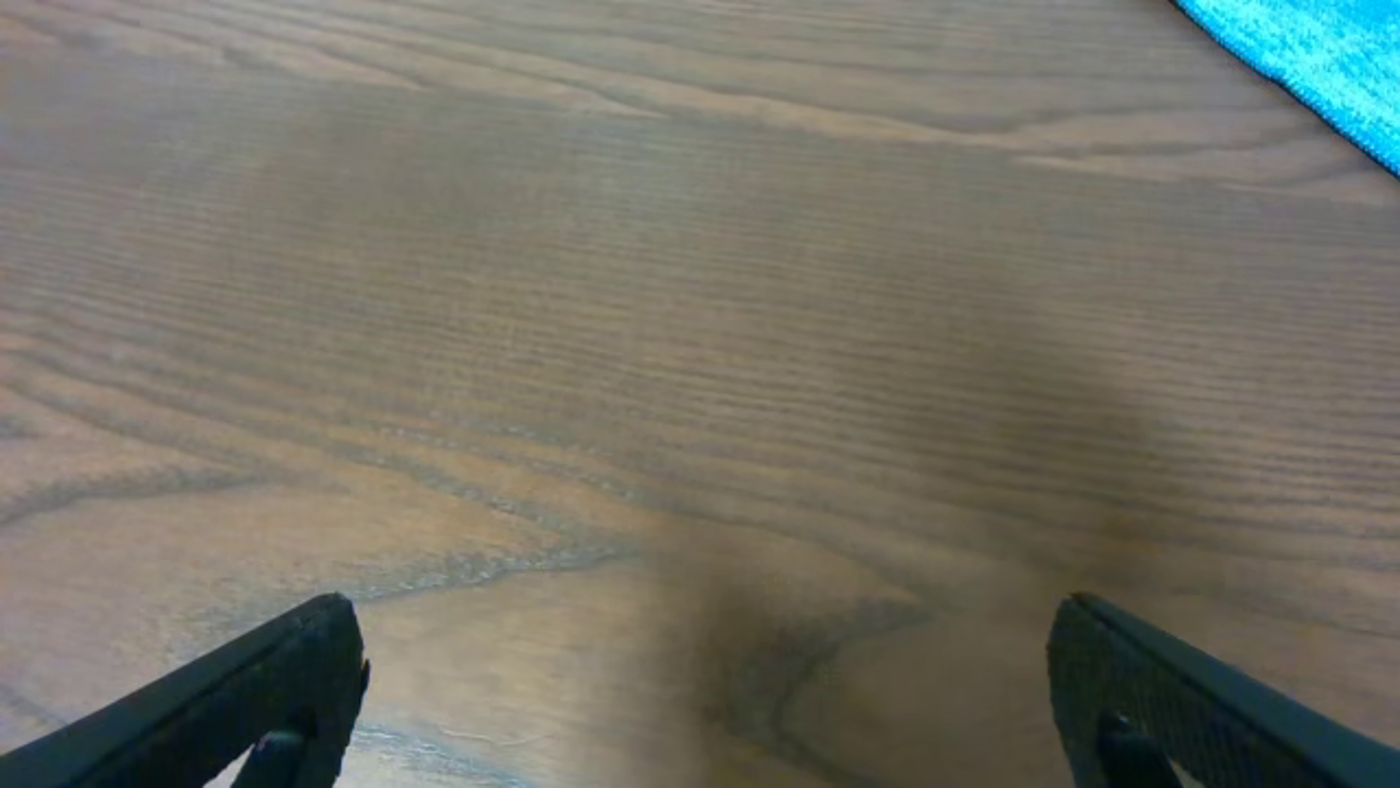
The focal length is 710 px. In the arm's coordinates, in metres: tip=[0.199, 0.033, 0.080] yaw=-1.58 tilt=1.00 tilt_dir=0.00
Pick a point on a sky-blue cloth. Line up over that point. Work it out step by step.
Sky-blue cloth: at (1320, 44)
Spot straight below the gripper: (700, 740)
Offset right in the image: about 0.263 m
Offset up in the image: about 0.265 m
Image right, in the arm's axes = (cos(yaw), sin(yaw)) = (cos(-1.58), sin(-1.58)) = (-0.009, -1.000)
Image up, in the arm's axes = (-sin(yaw), cos(yaw)) = (1.000, -0.009)
Move = offset right * image right + offset up * image up = 0.263 * (-0.009, -1.000) + 0.265 * (1.000, -0.009) = (0.263, -0.265) m
Target = tip + move = (0.199, 0.033) + (0.263, -0.265) = (0.462, -0.232) m
Distance to move = sqrt(0.263^2 + (-0.265)^2) = 0.373 m
Lined up before moving (within 0.02 m)? 0.373 >= 0.02, so no
